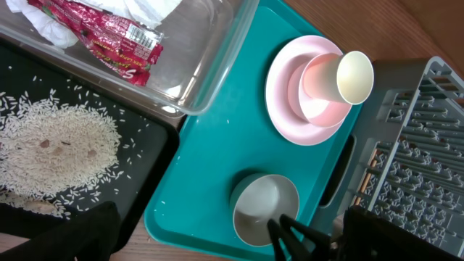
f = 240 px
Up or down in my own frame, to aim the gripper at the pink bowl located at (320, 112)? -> For pointing at the pink bowl located at (320, 112), the required vertical shift in the gripper's own frame is down.
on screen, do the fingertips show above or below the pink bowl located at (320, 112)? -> The fingertips appear below the pink bowl located at (320, 112) in the picture.
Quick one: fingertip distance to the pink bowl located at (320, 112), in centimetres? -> I estimate 35.6 centimetres.
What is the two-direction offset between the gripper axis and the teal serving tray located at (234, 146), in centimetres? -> It's 0.2 centimetres to the right and 11.8 centimetres down in the gripper's frame.
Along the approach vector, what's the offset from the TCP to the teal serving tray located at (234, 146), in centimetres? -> Something like 26.4 centimetres.
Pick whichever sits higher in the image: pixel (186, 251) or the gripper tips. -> In the image, the gripper tips appear higher than pixel (186, 251).
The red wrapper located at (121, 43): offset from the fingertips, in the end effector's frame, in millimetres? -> Measured from the fingertips in the tool frame, the red wrapper located at (121, 43) lies 122 millimetres to the left, 46 millimetres up and 202 millimetres forward.
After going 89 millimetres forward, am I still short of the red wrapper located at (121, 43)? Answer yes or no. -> Yes
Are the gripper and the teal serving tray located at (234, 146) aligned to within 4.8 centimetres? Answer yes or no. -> No
